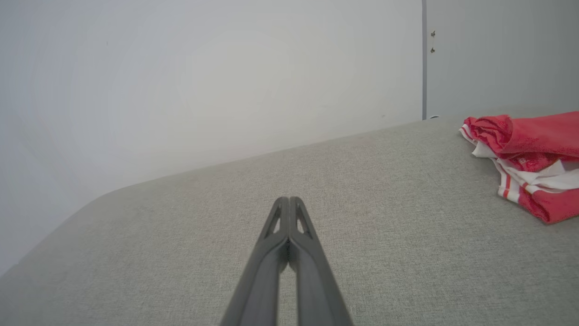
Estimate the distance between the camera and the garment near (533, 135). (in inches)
~8.5 inches
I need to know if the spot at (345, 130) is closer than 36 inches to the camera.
Yes
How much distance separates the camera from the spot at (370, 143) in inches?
~16.0 inches
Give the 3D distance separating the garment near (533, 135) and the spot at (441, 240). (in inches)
~5.4 inches
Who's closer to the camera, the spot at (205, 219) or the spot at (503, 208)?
The spot at (503, 208)
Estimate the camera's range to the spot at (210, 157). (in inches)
~29.5 inches
